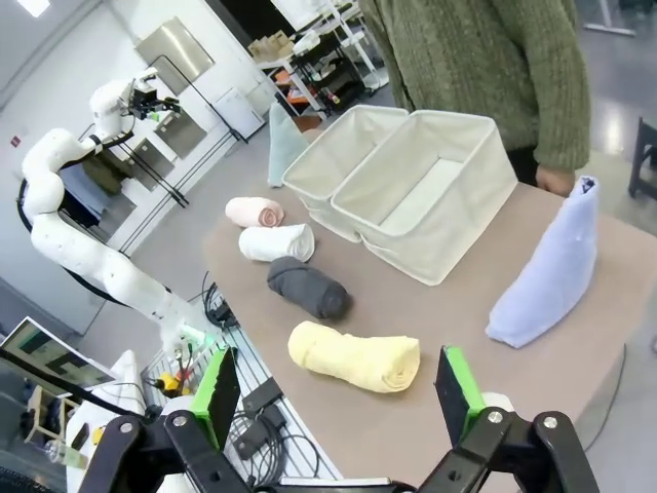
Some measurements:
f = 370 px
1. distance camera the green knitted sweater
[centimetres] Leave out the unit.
55.7
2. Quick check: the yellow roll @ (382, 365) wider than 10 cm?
nope
